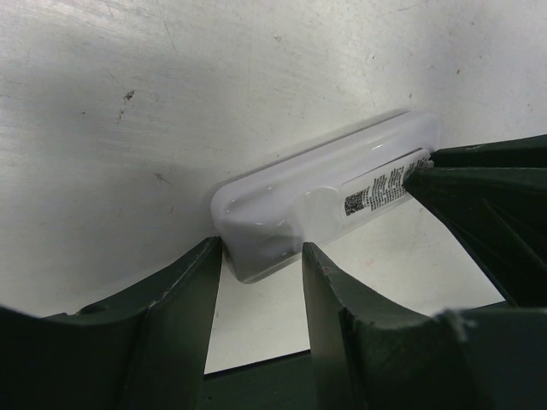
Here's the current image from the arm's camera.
**the camera and the remote control at column 325, row 196 more than 0.11 meters apart? (yes/no)**
yes

**For my depth test, please say which of pixel column 220, row 337 and pixel column 106, row 149 is the farther object.**
pixel column 220, row 337

**How far does pixel column 267, row 266 lie from the point of view of this shot in m? Just the number.**
0.152

**How far away from the viewer does pixel column 184, row 386 sit in m? Just the number.**
0.094

**Which would the camera see as farther away: pixel column 333, row 356 or pixel column 180, row 124?**
pixel column 180, row 124

**how far apart pixel column 148, row 188 and the remote control at column 325, row 196
Use m. Just the number.**
0.074

